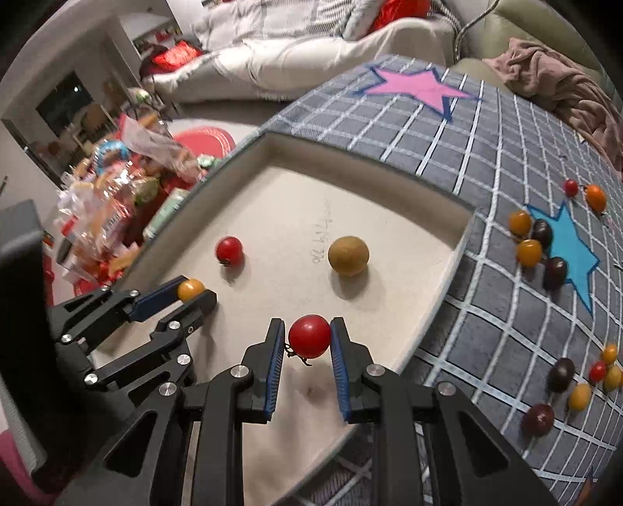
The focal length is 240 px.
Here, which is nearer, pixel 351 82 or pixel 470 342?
pixel 470 342

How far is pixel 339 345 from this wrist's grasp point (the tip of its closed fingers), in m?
0.036

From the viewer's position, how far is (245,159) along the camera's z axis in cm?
21.4

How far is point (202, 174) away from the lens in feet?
1.875

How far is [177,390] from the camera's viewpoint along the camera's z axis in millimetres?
64

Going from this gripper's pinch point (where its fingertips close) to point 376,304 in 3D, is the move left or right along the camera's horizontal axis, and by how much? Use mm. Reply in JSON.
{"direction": "right", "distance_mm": 45}

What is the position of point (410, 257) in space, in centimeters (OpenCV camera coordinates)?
(7.5, -0.7, 15.9)

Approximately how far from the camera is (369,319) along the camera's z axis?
0.482ft

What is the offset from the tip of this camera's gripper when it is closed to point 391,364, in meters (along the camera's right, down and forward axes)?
(0.051, 0.024, 0.002)

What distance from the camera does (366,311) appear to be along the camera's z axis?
14.9 centimetres

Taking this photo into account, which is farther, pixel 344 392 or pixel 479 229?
pixel 479 229

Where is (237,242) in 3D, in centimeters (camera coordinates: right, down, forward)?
(-5.1, -1.8, 17.6)

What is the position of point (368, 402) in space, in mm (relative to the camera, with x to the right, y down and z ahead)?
(21, 45, 68)

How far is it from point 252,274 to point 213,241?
5.6 cm

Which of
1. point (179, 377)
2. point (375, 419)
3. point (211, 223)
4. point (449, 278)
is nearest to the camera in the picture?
point (375, 419)

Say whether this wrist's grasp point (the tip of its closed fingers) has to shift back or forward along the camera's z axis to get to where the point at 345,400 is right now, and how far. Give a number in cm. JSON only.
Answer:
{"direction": "back", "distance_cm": 5.8}

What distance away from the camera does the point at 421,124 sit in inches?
8.96

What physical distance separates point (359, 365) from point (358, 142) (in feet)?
0.742

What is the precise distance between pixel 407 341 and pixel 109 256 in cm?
60.7

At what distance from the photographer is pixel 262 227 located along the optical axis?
0.196 meters

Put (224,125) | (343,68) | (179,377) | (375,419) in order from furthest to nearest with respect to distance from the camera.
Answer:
(224,125) → (343,68) → (179,377) → (375,419)

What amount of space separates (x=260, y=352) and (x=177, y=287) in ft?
0.352

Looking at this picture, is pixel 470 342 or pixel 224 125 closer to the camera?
pixel 470 342

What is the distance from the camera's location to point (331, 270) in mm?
167

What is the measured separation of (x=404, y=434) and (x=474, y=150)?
0.281 m

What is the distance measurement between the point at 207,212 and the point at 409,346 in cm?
20.1

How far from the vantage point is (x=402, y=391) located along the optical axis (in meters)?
0.065
